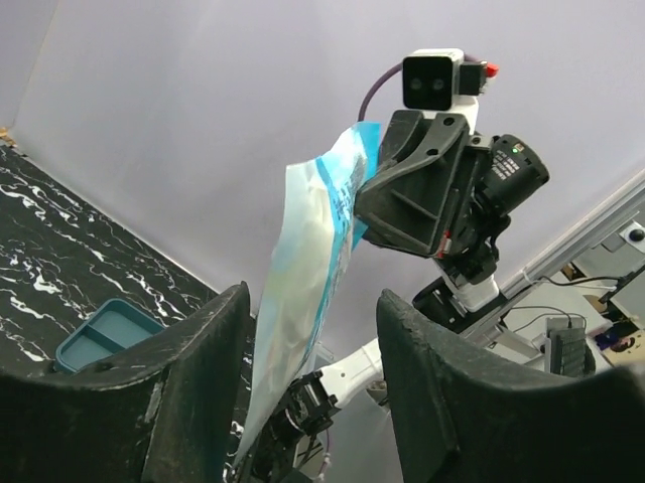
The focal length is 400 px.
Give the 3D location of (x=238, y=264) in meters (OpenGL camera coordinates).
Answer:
(-0.175, -0.045, -0.900)

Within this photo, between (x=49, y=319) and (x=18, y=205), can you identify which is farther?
(x=18, y=205)

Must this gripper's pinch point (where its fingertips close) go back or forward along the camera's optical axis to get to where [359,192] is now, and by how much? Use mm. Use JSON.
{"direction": "forward", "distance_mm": 68}

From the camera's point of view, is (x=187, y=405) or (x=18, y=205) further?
(x=18, y=205)

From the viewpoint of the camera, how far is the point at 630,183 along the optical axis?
0.70m

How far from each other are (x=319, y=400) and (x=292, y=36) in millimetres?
623

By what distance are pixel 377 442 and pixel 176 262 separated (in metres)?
0.59

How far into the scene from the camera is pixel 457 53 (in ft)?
0.97

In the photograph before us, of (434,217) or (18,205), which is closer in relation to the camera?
(434,217)

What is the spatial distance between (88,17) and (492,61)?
0.74 meters

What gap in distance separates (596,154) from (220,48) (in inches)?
27.98

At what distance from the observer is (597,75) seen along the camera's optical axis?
2.137 ft

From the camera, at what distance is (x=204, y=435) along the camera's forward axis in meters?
0.10

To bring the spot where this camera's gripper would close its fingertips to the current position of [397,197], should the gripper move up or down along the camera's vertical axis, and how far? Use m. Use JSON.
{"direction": "up", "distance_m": 0.048}

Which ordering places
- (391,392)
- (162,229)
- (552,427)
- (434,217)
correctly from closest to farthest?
(552,427) < (391,392) < (434,217) < (162,229)

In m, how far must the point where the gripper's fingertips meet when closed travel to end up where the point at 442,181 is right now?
0.17

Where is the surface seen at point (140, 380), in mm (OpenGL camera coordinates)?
(-28, -22, -62)

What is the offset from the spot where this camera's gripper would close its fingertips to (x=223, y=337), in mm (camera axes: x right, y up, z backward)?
(-24, -8, 37)

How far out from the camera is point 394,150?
27.1cm

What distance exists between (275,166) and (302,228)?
0.66 metres

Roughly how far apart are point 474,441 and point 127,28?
2.902 ft

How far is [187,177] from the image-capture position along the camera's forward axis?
0.83 meters

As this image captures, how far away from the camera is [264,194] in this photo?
828mm

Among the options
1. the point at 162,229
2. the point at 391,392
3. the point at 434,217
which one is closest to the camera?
the point at 391,392

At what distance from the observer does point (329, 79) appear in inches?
28.27

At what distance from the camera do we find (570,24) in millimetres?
627

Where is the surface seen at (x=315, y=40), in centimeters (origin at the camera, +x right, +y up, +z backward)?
(0.1, 36.1, -69.5)
